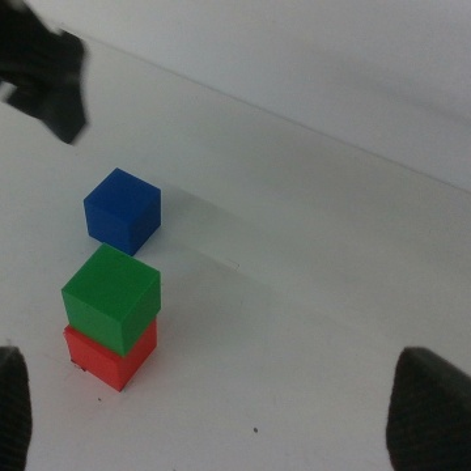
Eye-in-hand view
**Question:** Imagine wiping the image blank with a sideways stroke beginning at the left border. Does the blue cube at (123, 200) vanish ahead of the centre point?
**Answer:** yes

**Question:** Suppose you tipped the photo onto its side so its top edge faced right. Which of the green cube at (113, 289) or the blue cube at (123, 200) would sit nearer the right edge?
**Answer:** the blue cube

